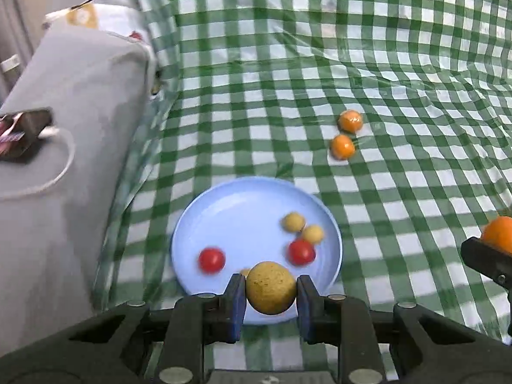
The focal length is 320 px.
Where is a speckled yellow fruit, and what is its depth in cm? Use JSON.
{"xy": [270, 285], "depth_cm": 13.6}
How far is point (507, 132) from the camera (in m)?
0.561
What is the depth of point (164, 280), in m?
0.347
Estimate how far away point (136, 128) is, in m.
0.467
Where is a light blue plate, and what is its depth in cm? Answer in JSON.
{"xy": [237, 217], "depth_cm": 40.8}
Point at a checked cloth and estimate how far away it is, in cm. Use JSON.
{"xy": [460, 45], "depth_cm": 62.8}
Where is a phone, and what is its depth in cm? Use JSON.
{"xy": [8, 137], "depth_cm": 25.6}
